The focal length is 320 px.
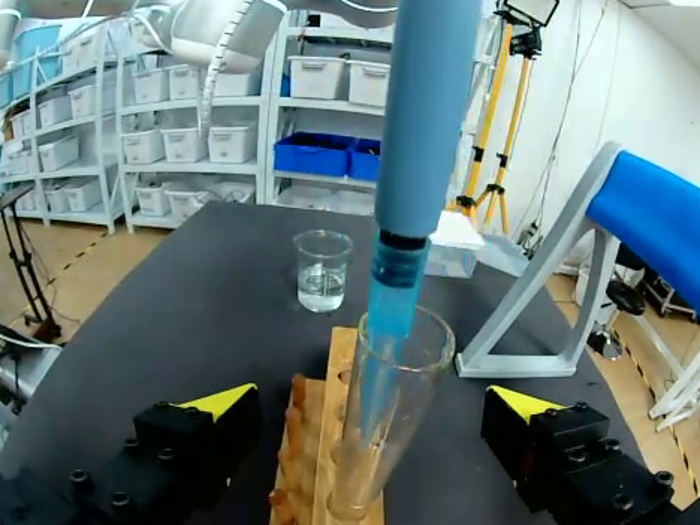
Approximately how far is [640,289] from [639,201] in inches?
121.83

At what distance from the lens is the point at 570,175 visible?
2.076 meters

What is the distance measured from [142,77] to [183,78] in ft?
1.180

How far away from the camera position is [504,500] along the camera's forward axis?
0.599 ft

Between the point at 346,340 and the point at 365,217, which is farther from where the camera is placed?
the point at 365,217

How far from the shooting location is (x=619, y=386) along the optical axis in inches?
46.21

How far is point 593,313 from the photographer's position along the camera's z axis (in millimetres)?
260

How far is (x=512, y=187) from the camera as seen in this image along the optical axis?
2182mm

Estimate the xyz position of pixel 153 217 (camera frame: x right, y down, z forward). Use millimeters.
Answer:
(-1458, -346, 1995)

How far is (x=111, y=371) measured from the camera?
252 millimetres

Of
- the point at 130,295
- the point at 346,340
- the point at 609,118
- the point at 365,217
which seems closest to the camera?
the point at 346,340

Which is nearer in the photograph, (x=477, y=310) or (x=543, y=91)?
(x=477, y=310)

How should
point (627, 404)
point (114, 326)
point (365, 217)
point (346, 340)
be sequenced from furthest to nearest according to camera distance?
point (627, 404)
point (365, 217)
point (114, 326)
point (346, 340)

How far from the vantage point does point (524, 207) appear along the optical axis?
2.245 metres

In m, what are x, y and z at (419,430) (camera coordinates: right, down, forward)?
(0.061, 0.150, 0.250)

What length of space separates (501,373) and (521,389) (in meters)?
0.031

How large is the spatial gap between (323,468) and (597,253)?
29.8 cm

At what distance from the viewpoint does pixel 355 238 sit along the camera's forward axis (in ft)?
1.867

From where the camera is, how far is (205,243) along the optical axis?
50.3 centimetres

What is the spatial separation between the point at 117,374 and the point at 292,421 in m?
0.210

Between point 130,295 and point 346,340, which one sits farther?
point 130,295

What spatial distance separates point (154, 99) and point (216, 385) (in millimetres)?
2146

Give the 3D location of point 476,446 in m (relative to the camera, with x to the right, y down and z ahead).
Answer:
(0.112, 0.166, 0.233)
